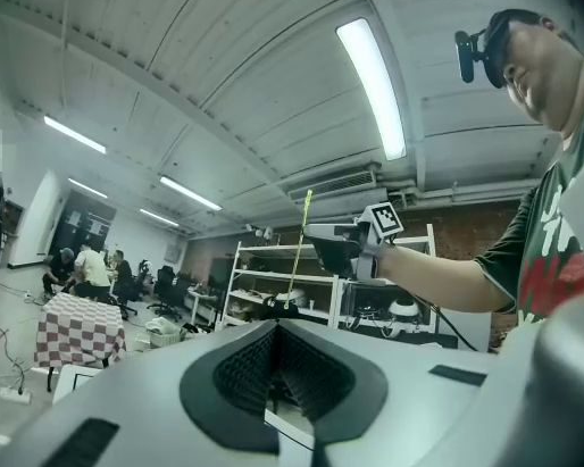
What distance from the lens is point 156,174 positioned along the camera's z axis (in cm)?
277.7

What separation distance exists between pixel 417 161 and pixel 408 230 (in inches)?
39.46

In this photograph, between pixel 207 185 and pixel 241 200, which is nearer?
pixel 207 185

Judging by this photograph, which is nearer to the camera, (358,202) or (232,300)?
(358,202)

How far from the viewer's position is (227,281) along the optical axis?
11.934ft

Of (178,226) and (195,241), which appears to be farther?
(195,241)

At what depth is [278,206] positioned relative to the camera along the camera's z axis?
3.598 meters

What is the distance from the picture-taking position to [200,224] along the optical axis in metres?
4.963

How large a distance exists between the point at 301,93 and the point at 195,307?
4.344 m

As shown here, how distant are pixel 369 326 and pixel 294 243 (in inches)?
81.59

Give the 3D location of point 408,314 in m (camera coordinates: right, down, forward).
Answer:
(1.160, 0.776, 1.442)

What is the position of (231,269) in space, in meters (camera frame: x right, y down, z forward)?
(-1.375, 0.830, 3.684)

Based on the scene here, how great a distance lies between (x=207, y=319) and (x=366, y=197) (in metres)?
4.636

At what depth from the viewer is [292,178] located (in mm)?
2481

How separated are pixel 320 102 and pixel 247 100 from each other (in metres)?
0.759

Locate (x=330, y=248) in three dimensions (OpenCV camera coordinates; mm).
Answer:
(77, 30, 346)

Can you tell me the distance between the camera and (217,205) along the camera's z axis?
3.113 m

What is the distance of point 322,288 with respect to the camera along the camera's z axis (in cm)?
265.7

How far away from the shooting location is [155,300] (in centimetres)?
417.2

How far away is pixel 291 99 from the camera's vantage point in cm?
148.3

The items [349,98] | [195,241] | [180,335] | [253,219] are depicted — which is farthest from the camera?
[195,241]

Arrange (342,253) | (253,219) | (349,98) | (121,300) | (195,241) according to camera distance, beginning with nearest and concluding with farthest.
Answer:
(342,253) < (349,98) < (121,300) < (253,219) < (195,241)

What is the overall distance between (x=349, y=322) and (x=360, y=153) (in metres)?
1.972
